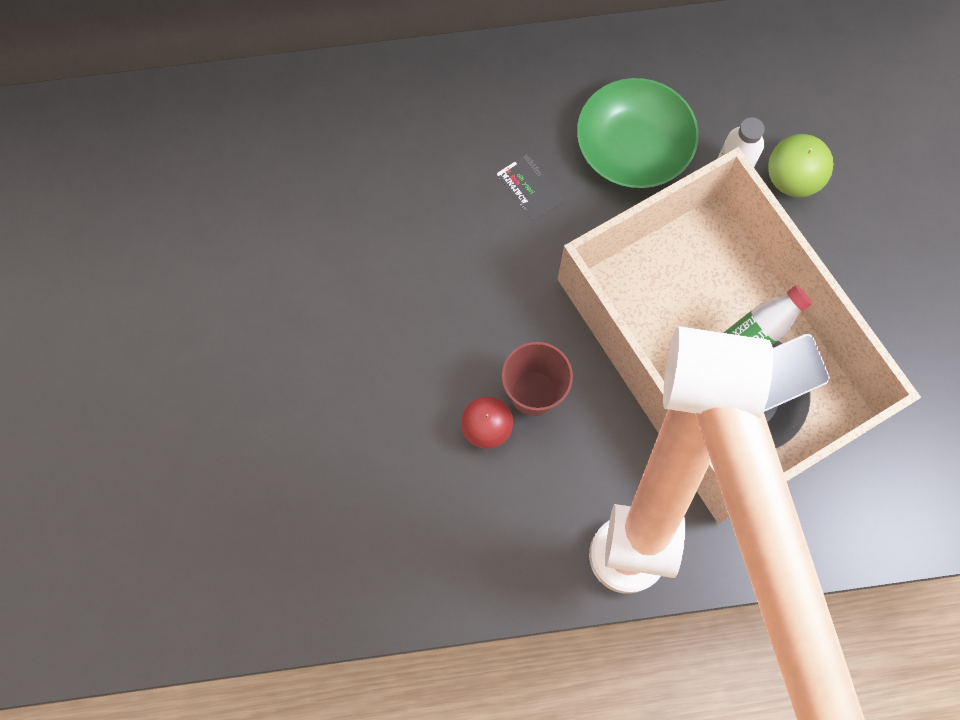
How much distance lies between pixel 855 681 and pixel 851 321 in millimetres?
1068

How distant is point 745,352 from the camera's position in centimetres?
90.5

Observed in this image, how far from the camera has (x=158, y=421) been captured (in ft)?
4.699

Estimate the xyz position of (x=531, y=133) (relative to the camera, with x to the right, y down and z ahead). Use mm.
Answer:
(71, -314, 1546)

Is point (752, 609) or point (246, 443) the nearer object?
point (246, 443)

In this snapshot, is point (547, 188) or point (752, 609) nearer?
point (547, 188)

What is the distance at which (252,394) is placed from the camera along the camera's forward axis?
144.2 cm

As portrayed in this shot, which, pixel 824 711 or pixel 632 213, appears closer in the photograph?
pixel 824 711

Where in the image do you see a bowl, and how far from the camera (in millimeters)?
[637,133], 1541 millimeters

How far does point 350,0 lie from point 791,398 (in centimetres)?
81.4

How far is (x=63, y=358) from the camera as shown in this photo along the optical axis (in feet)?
4.774

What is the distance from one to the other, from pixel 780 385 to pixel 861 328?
0.124m

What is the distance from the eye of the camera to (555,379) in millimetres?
1427

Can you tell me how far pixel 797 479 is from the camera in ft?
4.635

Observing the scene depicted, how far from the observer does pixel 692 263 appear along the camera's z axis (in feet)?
4.888

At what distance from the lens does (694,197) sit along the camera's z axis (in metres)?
1.464

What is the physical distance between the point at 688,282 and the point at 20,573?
0.928 meters

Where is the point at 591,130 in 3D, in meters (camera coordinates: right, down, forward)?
(0.153, -0.315, 1.531)
